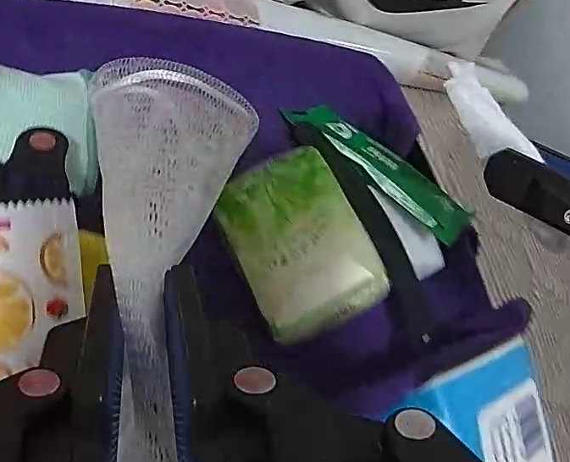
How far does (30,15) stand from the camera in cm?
20.3

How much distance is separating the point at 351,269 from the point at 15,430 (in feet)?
0.549

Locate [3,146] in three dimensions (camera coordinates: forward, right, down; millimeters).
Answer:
(171, -103, -30)

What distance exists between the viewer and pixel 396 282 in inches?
10.21

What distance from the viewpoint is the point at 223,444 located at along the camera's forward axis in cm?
7.7

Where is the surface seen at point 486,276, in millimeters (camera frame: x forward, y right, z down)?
(373, 153, 38)

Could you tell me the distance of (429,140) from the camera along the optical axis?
0.412 metres

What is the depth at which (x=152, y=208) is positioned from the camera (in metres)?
0.141

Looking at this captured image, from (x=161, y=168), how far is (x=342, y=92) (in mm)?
205

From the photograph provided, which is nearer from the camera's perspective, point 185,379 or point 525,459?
point 185,379

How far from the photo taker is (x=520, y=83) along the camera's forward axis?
1.747 ft

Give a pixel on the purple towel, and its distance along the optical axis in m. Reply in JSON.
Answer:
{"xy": [66, 35], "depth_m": 0.218}

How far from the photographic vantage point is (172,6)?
0.255 m

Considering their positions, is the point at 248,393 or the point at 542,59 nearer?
the point at 248,393

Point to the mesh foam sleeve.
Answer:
(162, 154)

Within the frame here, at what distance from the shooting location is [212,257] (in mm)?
236

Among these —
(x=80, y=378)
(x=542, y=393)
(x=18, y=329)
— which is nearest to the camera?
(x=80, y=378)

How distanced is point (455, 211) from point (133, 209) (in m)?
0.193

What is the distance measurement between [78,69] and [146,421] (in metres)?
0.178
